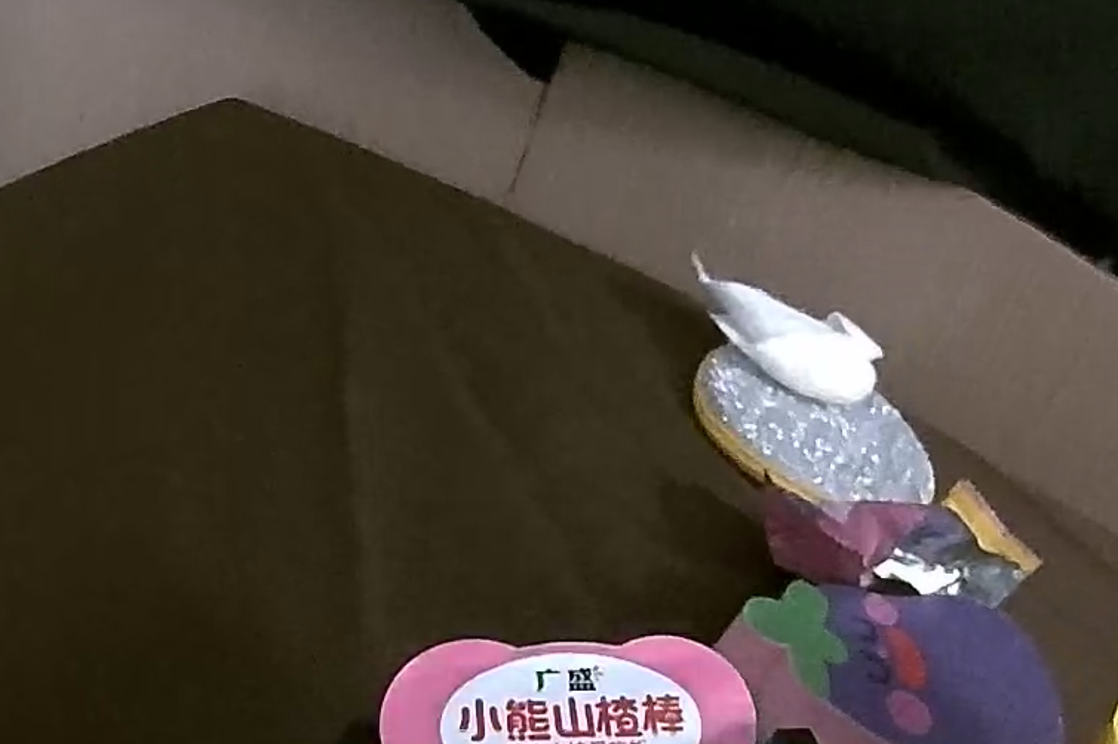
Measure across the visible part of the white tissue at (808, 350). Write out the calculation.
True size ≈ 7.3 cm
Endpoints: (709, 312), (877, 377)
Apparent size = sqrt((877 - 709)^2 + (377 - 312)^2) = 180 px
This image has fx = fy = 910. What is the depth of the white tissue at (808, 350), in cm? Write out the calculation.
Depth = focal length * true size / apparent size = 910 * 7.3 / 180 = 36.9 cm
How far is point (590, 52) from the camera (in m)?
0.377
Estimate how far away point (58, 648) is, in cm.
18.5
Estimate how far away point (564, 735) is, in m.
0.110
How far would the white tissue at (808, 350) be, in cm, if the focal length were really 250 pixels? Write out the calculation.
Depth = focal length * true size / apparent size = 250 * 7.3 / 180 = 10.1 cm
